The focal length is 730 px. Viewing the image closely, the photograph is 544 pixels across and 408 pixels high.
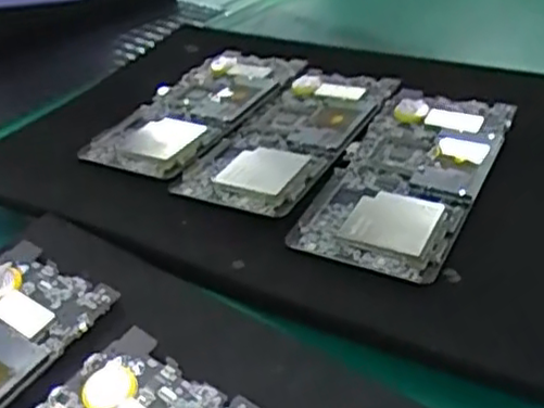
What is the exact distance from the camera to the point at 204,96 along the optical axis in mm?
447

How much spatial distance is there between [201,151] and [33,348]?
154 millimetres

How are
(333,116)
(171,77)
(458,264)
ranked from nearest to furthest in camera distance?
(458,264) → (333,116) → (171,77)

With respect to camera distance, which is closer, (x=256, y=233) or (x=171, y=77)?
(x=256, y=233)

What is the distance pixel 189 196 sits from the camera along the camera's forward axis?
373 mm

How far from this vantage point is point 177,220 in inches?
14.14

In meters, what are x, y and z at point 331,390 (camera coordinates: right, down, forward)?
(0.023, 0.072, 0.282)

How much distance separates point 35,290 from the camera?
1.022ft

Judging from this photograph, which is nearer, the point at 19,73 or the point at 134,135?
the point at 134,135

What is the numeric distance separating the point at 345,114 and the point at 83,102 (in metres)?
0.174

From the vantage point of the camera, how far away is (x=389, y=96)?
16.64 inches

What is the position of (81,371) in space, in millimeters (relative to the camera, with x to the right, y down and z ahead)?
(-72, 63, 272)

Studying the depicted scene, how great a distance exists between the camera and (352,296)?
319 millimetres

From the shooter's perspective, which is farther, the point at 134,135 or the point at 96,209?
the point at 134,135

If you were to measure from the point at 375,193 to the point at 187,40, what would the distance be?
0.210m

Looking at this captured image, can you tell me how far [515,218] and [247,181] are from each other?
130mm

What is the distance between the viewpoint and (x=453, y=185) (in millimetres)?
357

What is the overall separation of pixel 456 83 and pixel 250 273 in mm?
175

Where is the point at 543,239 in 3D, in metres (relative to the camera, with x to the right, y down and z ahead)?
(0.122, 0.016, 0.333)

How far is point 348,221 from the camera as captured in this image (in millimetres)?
346

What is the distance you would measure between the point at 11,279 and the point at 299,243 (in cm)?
13.0

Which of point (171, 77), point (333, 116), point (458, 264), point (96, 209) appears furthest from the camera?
point (171, 77)

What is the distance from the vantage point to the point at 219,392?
256 mm
